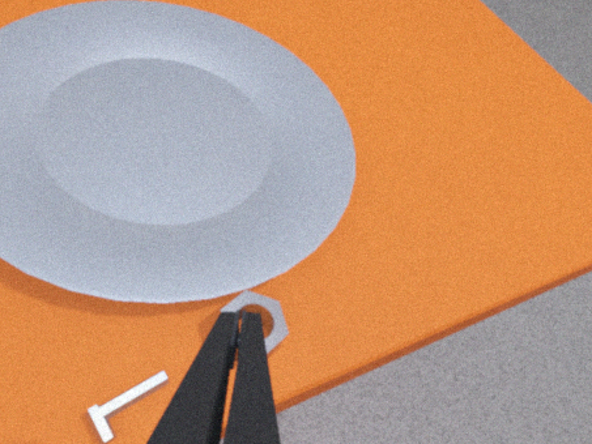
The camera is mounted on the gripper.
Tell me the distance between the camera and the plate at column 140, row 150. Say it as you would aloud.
three hundred twenty-seven millimetres
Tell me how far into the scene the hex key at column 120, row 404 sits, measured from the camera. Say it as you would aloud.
two hundred thirty-four millimetres
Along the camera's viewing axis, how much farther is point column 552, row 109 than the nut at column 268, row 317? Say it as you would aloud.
two hundred thirteen millimetres
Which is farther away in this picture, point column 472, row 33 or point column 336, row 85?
point column 472, row 33
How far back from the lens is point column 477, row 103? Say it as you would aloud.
four hundred sixty-one millimetres
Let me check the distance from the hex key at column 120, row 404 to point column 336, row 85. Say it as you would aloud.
two hundred ninety-seven millimetres
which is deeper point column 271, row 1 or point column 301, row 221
point column 271, row 1
